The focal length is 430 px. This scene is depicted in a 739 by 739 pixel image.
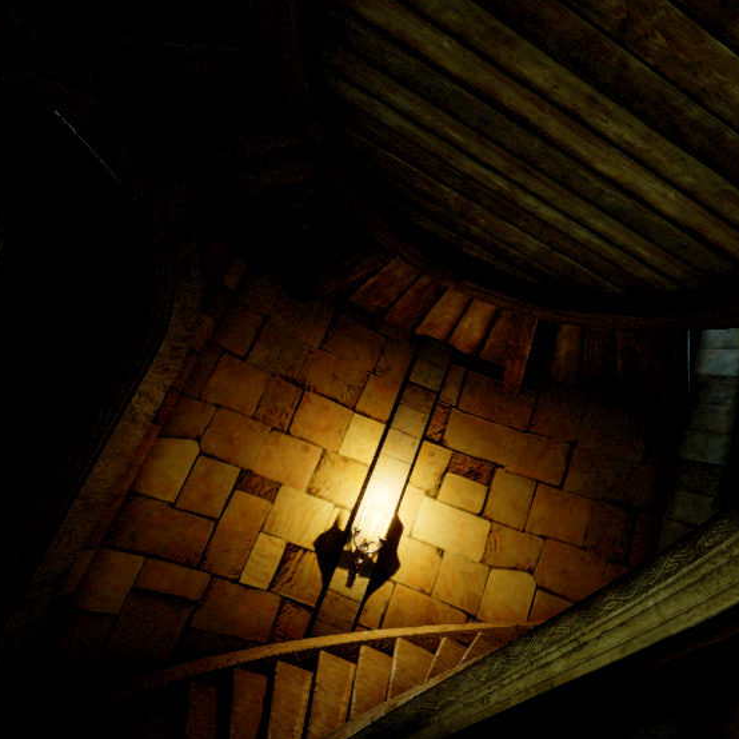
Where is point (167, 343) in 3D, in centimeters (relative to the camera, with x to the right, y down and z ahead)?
(-219, -28, 477)

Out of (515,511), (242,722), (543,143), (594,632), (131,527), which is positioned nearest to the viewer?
(543,143)

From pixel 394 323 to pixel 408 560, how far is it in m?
3.37

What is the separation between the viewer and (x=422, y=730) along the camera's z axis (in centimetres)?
296

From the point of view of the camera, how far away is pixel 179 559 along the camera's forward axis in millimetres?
5094

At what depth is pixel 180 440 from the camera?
5.15 meters

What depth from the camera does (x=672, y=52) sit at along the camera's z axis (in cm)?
182

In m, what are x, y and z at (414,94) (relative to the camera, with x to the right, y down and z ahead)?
(0.26, -1.60, 2.52)

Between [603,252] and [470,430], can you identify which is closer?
[603,252]

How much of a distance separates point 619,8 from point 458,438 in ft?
16.4

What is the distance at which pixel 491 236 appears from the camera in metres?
3.38

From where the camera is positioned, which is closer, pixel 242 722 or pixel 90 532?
pixel 242 722

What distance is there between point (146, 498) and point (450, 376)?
13.9 feet

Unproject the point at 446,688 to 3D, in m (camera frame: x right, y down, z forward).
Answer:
(0.54, 2.22, 2.88)

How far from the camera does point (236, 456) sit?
548cm

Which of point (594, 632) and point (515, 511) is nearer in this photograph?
point (594, 632)

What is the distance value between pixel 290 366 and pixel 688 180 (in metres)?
4.67

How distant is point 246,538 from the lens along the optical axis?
5430 millimetres

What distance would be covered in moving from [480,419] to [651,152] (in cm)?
432

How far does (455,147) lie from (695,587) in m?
3.07

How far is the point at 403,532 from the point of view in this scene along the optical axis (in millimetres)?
5731

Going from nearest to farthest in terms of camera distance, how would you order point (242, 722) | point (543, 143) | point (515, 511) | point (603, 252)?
point (543, 143) → point (603, 252) → point (242, 722) → point (515, 511)

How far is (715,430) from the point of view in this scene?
4.74m
